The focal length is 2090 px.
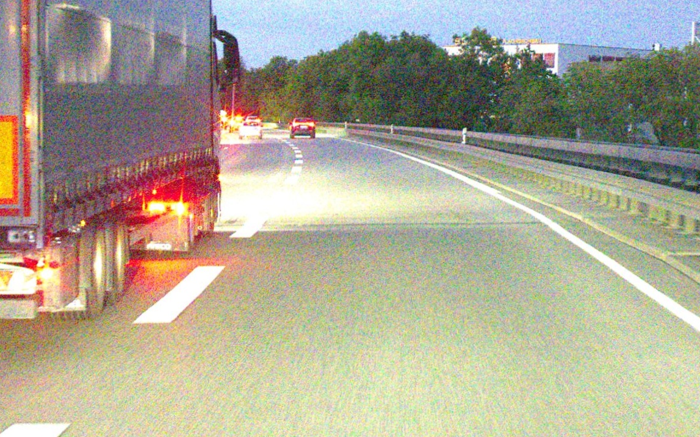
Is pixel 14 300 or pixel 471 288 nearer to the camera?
pixel 14 300

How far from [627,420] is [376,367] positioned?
2.55 metres

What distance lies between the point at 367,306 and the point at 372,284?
2.31 meters

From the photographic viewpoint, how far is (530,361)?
45.0 ft

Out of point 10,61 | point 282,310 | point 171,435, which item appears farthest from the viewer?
point 282,310

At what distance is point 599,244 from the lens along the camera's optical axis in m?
26.3

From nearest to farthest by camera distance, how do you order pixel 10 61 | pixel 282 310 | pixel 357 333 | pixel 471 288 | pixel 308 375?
pixel 10 61 → pixel 308 375 → pixel 357 333 → pixel 282 310 → pixel 471 288

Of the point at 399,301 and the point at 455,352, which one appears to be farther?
the point at 399,301

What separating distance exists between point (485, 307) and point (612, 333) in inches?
94.6

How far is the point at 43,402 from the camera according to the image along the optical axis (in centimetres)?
1178

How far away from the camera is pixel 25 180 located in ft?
40.7

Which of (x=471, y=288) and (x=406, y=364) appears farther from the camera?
(x=471, y=288)

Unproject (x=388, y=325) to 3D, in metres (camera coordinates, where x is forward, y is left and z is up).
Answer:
(16.13, -0.29, -0.82)

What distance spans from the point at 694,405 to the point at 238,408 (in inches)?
99.7

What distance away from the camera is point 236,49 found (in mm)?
27967

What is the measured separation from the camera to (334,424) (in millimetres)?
10903

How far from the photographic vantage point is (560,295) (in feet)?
62.1

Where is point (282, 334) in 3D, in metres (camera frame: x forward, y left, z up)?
(15.46, 0.50, -0.85)

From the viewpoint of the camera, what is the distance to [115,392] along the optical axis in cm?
1217

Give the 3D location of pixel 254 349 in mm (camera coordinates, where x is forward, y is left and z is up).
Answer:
(14420, 659, -896)

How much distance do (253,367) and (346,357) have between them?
0.79 meters

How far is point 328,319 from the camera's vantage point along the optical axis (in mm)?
16723

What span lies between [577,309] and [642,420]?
6421 mm
